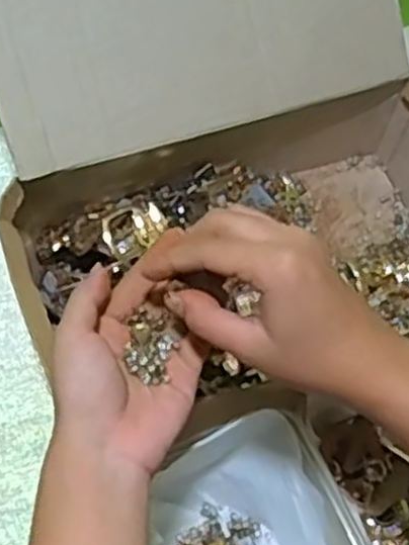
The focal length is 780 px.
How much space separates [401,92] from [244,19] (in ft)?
0.470

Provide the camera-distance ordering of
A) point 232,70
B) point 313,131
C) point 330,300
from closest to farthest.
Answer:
1. point 330,300
2. point 232,70
3. point 313,131

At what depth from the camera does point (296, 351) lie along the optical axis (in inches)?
14.35

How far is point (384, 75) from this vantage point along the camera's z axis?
61.4cm

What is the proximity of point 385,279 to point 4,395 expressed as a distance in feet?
0.987

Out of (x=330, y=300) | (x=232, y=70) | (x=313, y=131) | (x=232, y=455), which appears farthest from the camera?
(x=313, y=131)

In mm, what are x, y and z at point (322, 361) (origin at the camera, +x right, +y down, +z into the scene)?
(54, 41, 364)

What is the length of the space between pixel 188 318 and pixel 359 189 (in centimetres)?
35.2

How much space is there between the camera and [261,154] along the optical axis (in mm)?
677

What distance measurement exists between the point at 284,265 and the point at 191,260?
49mm

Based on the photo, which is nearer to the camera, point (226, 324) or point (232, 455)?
point (226, 324)

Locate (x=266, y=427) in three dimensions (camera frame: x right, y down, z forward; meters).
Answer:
(0.041, 0.102, 0.523)

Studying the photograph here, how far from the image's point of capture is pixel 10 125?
54.3cm

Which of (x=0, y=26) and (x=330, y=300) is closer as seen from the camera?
(x=330, y=300)

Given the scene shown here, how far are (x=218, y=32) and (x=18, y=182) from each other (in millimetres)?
186

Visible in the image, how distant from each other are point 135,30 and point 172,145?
87mm

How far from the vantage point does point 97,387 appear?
1.233ft

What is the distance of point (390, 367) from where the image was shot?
0.366 m

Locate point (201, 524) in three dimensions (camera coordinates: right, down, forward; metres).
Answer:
(-0.002, 0.170, 0.539)

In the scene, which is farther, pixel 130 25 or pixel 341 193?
pixel 341 193

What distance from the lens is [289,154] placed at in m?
0.691

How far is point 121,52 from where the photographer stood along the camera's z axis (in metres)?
0.566

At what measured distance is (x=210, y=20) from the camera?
0.580 m
